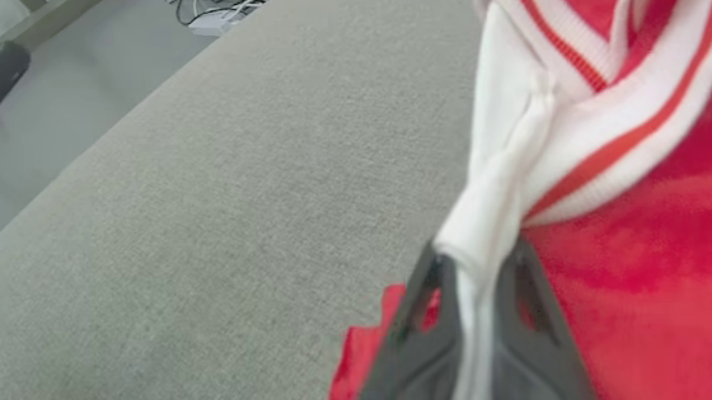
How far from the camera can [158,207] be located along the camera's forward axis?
0.37 metres

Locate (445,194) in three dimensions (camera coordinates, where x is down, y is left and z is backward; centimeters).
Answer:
(-0.3, -3.5, -24.6)

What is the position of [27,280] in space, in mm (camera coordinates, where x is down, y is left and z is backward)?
(46, 184, -394)

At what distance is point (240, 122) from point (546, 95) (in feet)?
1.03

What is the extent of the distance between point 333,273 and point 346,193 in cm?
4.7

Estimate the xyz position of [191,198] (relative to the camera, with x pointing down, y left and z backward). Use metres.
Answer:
(-0.001, 0.086, -0.356)

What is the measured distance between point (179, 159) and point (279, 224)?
13.3 cm

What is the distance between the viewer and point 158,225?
1.160 ft

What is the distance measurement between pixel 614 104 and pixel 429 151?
0.17 metres

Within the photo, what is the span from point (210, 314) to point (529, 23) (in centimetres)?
20.5

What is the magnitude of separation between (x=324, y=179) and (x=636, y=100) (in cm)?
20.8

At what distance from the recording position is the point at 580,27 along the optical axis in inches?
4.22

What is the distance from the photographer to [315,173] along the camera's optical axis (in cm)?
31.2

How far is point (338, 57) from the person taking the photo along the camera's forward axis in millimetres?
406

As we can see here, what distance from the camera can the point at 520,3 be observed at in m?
0.11

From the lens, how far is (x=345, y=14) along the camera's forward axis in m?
0.47

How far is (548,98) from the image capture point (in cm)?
10.6

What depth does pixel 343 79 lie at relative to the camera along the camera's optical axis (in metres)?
0.38
